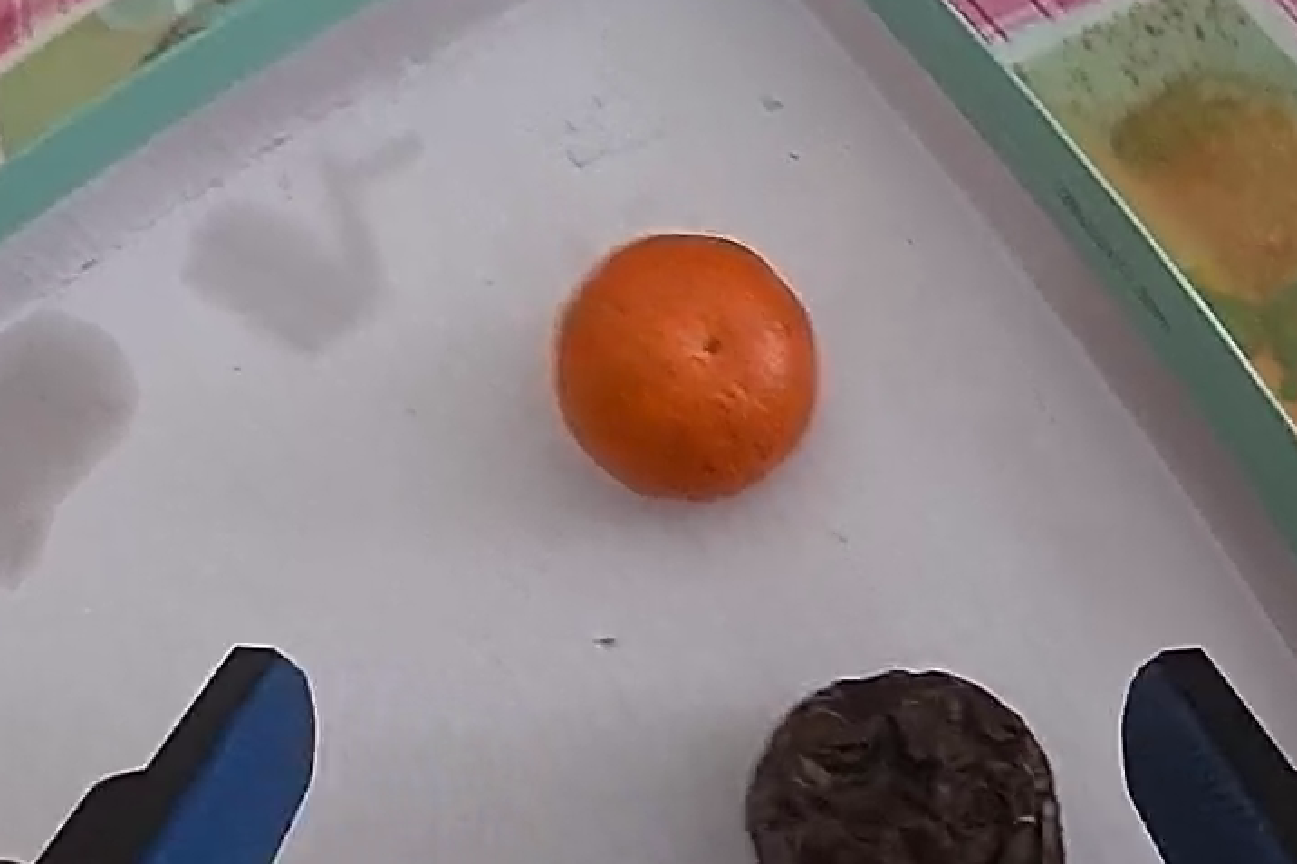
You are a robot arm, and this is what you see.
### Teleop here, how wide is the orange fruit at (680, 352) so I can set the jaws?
3.4 cm.

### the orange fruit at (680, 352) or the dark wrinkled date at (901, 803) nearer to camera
The dark wrinkled date.

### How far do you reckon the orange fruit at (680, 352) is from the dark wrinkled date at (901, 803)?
6.1 cm.

